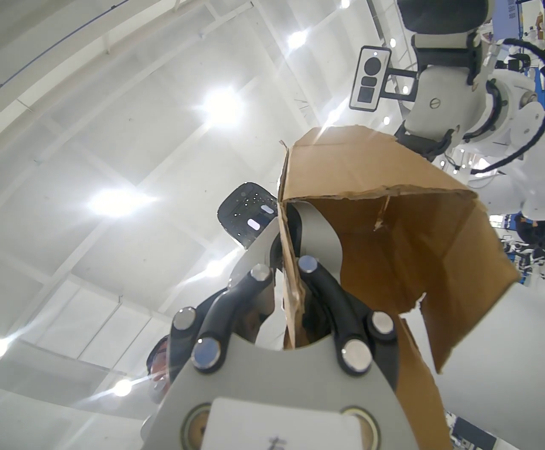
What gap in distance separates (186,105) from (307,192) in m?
4.120

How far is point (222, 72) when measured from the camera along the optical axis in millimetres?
3434

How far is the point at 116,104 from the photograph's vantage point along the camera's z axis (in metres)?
3.067

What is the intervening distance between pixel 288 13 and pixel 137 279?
5760 mm

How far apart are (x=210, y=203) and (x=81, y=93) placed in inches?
104.63

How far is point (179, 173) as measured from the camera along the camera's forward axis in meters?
3.576

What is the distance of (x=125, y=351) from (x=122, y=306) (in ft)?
3.847

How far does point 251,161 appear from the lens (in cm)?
385.1

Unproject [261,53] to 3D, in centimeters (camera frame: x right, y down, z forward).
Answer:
(-35.2, -285.1, 352.7)

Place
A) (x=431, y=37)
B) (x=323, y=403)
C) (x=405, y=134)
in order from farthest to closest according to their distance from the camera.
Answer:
(x=405, y=134)
(x=431, y=37)
(x=323, y=403)

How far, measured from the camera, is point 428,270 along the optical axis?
121mm

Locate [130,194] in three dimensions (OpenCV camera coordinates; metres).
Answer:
(-2.670, -0.352, 3.457)

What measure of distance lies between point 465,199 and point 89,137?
4.532 metres

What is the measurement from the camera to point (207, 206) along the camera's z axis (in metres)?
3.825

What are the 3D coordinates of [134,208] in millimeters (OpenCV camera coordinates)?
(-2648, -106, 3540)

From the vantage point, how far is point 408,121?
0.196 metres

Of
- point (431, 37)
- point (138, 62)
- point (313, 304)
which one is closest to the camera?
point (313, 304)

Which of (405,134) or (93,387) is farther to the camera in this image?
(93,387)

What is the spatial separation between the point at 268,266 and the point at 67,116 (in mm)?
4634

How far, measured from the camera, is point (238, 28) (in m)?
3.343

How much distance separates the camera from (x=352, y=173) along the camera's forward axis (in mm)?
100

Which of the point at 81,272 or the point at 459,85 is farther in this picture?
the point at 81,272

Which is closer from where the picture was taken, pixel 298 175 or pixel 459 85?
pixel 298 175
